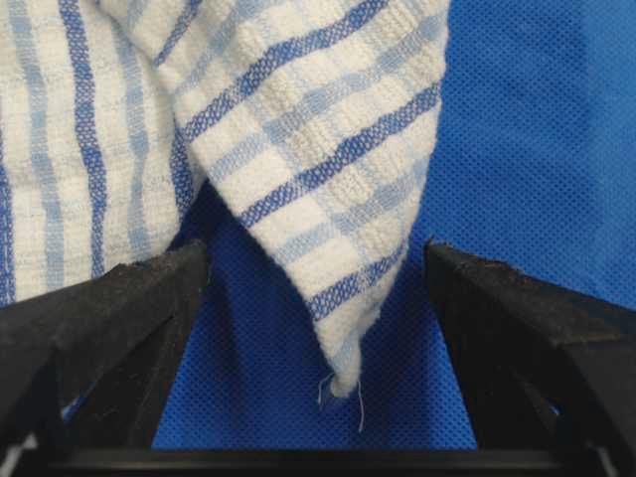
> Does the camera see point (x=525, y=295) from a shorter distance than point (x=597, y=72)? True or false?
True.
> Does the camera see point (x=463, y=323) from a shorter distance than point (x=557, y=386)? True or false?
False.
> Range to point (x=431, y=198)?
17.0 cm.
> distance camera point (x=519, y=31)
17.0 cm.
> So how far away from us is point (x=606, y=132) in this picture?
16.8 cm.
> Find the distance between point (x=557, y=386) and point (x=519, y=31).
11.2 cm.
